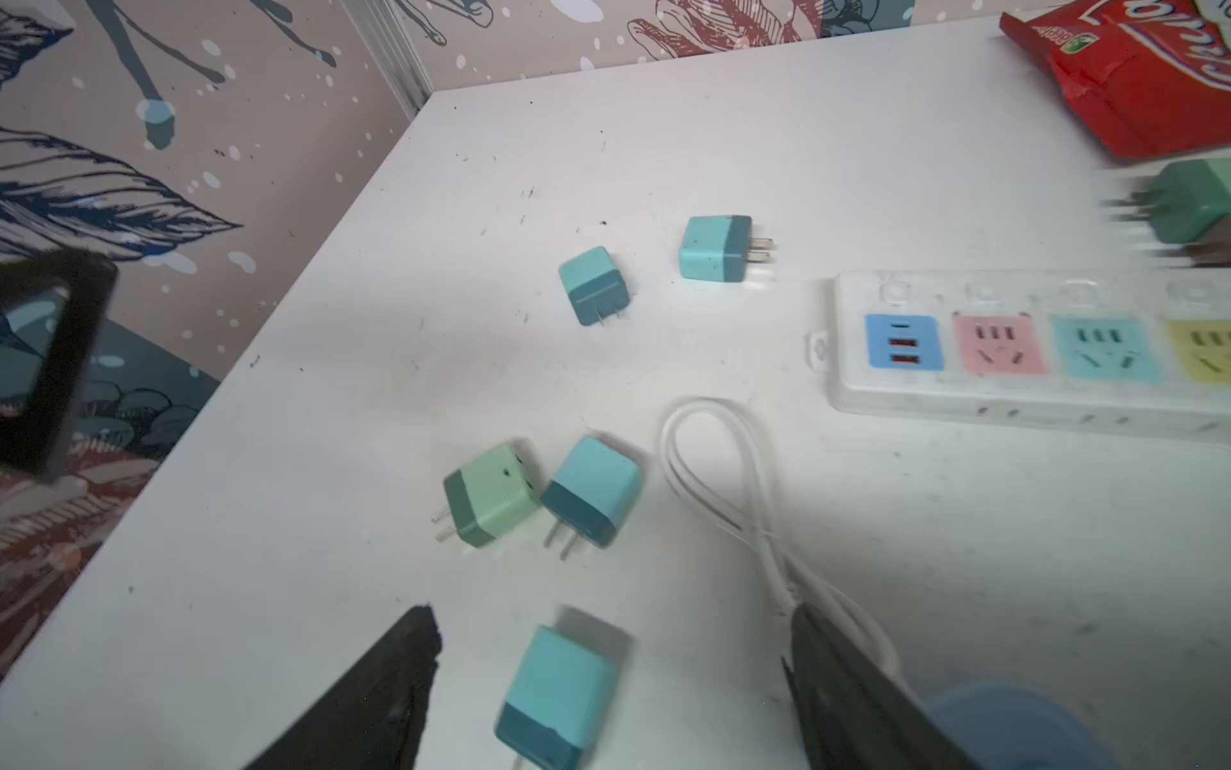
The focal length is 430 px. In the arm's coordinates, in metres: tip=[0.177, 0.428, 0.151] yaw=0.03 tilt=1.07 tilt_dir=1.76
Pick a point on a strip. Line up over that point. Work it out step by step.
Strip: pixel (899, 393)
Going straight down, the gripper lands at: (690, 652)
Gap right in the picture ~ 0.121 m
Gap up in the picture ~ 0.104 m
Picture right, in the arm's axes = (cos(yaw), sin(yaw)) = (cos(0.03), sin(0.03)) = (1.000, 0.030)
Picture up, in the arm's axes = (-sin(yaw), cos(yaw)) = (-0.030, 1.000)
Move = gap right * picture right + gap up * picture up = 0.121 * (1.000, 0.030) + 0.104 * (-0.030, 1.000) = (0.118, 0.108) m
Goal = tip + move = (0.177, 0.428) + (0.118, 0.108) = (0.295, 0.536) m
Length of the move = sqrt(0.118**2 + 0.108**2) = 0.160 m
Lined up to begin with (within 0.02 m)? 0.160 >= 0.02, so no
